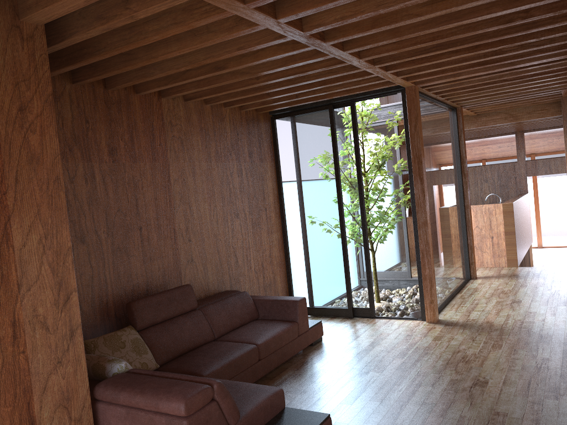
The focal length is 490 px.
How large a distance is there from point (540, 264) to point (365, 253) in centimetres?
577

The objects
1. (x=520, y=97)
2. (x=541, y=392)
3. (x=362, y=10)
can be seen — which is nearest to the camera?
(x=362, y=10)

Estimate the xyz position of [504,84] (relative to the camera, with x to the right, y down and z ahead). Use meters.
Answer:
(2.27, -1.39, 5.24)

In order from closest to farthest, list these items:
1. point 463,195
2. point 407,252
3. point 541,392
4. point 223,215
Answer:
point 541,392, point 223,215, point 463,195, point 407,252

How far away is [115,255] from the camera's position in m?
3.58

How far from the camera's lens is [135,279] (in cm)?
373

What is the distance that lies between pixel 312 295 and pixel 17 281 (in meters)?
3.70

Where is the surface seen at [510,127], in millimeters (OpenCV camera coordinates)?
(3699, -1485, 8304)

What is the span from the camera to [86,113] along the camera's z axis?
3438mm

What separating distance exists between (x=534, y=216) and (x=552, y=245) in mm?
760

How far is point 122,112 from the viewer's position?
3.72m

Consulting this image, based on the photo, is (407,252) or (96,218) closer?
(96,218)

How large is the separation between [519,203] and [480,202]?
1848 mm

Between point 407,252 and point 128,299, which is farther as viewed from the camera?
point 407,252

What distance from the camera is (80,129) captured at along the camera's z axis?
3.39 m

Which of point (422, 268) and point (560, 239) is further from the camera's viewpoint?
point (560, 239)

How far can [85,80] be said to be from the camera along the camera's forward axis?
329cm

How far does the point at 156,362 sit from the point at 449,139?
176 inches

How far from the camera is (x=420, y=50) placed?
139 inches

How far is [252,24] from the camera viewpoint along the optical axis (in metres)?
2.59

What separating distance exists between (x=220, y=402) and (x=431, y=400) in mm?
1485

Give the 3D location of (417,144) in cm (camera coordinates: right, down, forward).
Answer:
(121, -68, 469)

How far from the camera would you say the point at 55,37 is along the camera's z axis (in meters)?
2.55
